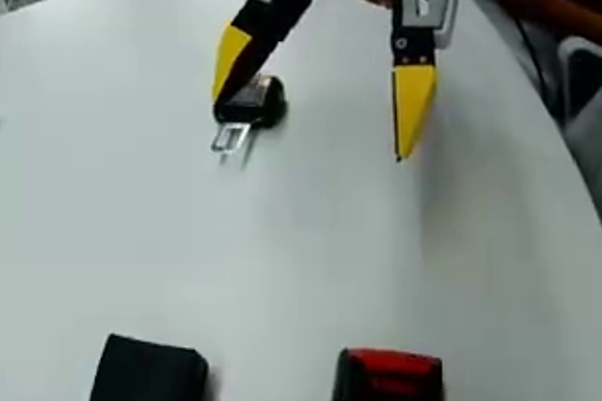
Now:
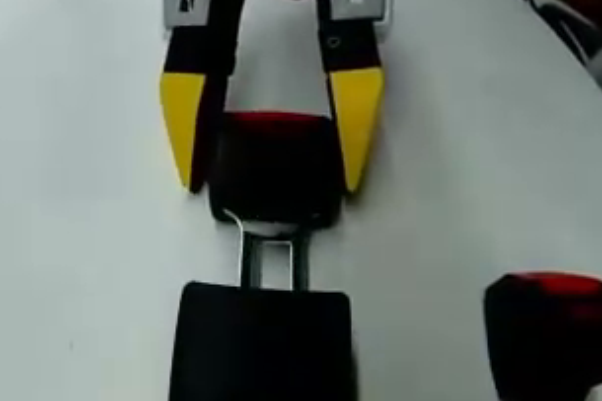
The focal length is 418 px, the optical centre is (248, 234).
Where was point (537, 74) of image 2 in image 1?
[497, 149]
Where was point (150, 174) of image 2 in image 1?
[136, 249]
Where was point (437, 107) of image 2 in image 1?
[367, 196]
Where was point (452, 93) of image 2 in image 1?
[389, 181]
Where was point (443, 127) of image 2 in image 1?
[366, 215]
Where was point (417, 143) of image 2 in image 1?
[336, 231]
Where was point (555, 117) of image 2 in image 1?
[497, 196]
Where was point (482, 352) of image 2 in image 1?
out of view
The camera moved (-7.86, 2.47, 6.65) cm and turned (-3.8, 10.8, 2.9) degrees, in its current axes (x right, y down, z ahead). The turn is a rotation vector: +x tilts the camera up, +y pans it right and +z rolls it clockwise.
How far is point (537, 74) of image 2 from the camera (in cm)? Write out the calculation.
In image 1: (497, 149)
Lens distortion: too large to triangulate
Depth ~ 23.5 cm
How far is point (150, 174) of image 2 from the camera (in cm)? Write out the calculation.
In image 1: (136, 249)
Lens distortion: small
Corrected for the turn = (136, 249) rotated by (3.8, -10.8, -2.9) degrees = (46, 229)
Parallax in x = 46 - 150 = -104 px
Pixels from centre = 46 - 248 = -202 px
Depth = (focal length * move right - pixels from centre * move ahead) / parallax = (418 * (-7.86) - (-202) * 6.65) / (-104) = (-3285.48 - (-1343.3)) / (-104) = -1942.18 / (-104) = 18.7 cm
